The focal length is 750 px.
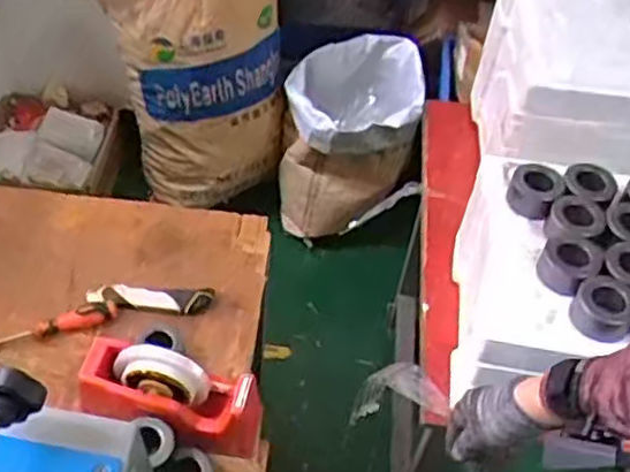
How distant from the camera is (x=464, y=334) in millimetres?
861

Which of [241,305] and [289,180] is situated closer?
[241,305]

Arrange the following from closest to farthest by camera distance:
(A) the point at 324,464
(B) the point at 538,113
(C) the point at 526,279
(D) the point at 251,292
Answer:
(C) the point at 526,279, (B) the point at 538,113, (D) the point at 251,292, (A) the point at 324,464

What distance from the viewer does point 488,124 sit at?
1.158 m

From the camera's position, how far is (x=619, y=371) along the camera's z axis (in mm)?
567

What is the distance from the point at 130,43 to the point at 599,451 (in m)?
1.252

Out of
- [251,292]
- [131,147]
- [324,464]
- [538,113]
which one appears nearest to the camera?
[538,113]

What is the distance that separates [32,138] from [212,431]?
1195 millimetres

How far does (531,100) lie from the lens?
92.6 centimetres

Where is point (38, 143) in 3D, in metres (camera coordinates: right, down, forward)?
(-0.663, -0.222, 1.789)

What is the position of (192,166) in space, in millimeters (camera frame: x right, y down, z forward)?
(-292, -166, 1792)

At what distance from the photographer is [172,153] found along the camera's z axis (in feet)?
5.770

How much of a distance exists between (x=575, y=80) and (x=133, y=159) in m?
1.138

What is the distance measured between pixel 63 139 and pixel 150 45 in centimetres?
40.2

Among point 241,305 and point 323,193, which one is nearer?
point 241,305

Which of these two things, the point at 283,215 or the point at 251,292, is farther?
the point at 283,215

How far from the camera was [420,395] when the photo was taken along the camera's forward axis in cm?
89.8

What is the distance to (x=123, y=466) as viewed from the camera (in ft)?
2.192

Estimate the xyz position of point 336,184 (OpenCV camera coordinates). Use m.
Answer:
(0.051, -0.121, 1.780)

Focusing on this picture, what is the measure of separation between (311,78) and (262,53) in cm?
18.5

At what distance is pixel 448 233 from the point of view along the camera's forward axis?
3.493 feet

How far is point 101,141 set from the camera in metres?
1.804

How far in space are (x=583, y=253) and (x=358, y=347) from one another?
89.0 cm
